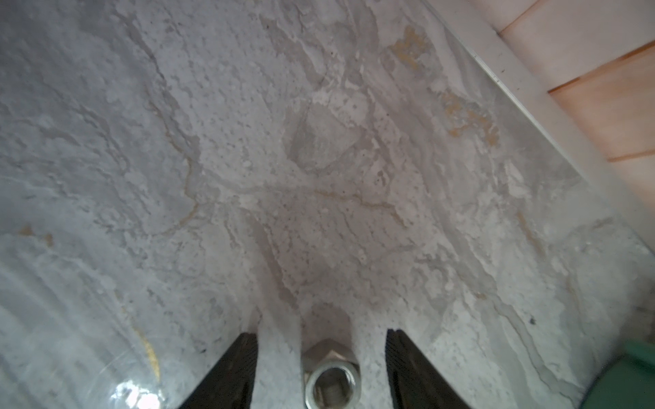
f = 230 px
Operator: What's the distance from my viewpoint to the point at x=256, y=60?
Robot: Along the camera's viewing axis, the point at x=256, y=60 is 3.9 in out.
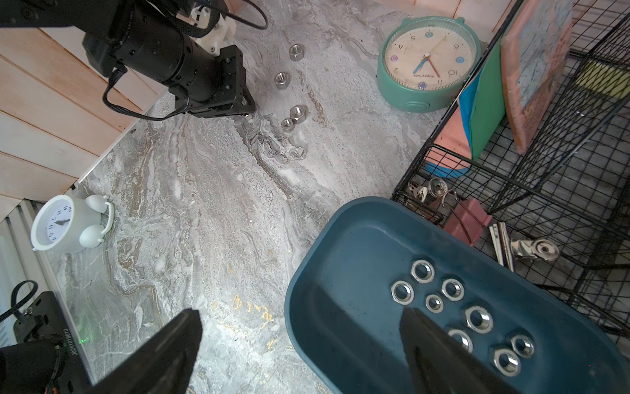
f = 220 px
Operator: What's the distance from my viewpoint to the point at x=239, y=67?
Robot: Along the camera's viewing axis, the point at x=239, y=67 is 10.4 in out.
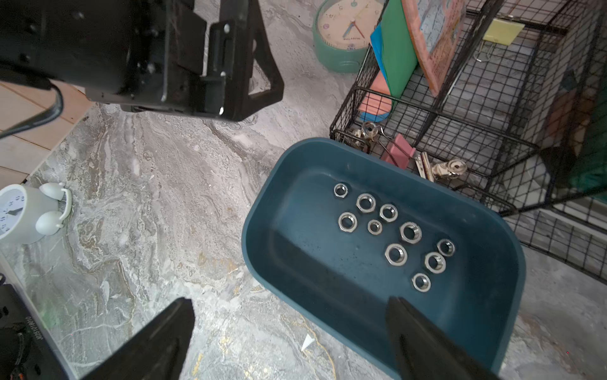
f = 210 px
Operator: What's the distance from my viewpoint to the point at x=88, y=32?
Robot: Along the camera's viewing axis, the point at x=88, y=32 is 3.6 in out.
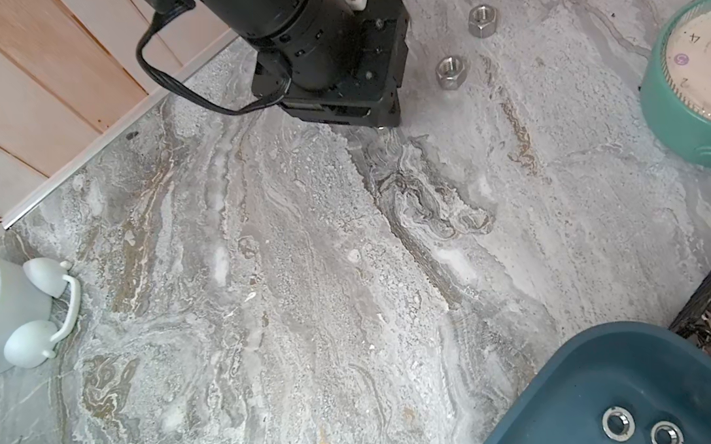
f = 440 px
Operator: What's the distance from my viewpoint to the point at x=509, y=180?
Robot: Along the camera's viewing axis, the point at x=509, y=180 is 13.2 in out.
